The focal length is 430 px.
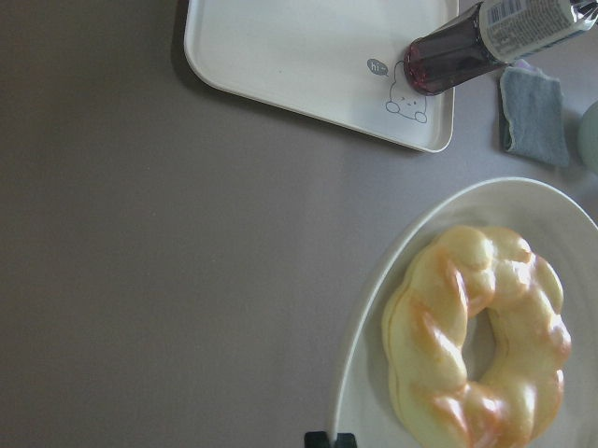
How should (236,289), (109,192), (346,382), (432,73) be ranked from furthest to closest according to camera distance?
(432,73)
(236,289)
(109,192)
(346,382)

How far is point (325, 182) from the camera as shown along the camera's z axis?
42.0 centimetres

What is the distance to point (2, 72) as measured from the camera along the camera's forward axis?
0.965ft

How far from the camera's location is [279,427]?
378 mm

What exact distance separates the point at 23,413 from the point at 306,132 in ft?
1.026

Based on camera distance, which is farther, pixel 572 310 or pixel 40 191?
pixel 40 191

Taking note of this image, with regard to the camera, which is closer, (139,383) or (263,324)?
(139,383)

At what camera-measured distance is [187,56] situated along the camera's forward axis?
1.144ft

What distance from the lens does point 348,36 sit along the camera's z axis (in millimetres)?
444

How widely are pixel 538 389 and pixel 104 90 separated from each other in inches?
13.17

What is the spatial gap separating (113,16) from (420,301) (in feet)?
1.031

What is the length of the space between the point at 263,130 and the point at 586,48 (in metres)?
0.595

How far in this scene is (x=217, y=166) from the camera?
1.202 feet

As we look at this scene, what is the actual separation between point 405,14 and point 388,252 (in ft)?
1.310

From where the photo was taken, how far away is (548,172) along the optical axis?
60.6 centimetres

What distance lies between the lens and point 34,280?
0.295m

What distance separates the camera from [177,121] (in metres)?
0.352

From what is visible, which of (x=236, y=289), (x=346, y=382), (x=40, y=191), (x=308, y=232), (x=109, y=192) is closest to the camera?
(x=346, y=382)

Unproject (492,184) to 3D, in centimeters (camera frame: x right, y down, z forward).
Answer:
(8.5, -1.9, 19.1)

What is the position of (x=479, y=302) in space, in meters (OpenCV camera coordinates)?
(0.075, 0.032, 0.181)

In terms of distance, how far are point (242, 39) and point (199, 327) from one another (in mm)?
250

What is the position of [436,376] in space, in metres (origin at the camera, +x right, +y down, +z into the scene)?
(0.052, 0.057, 0.164)
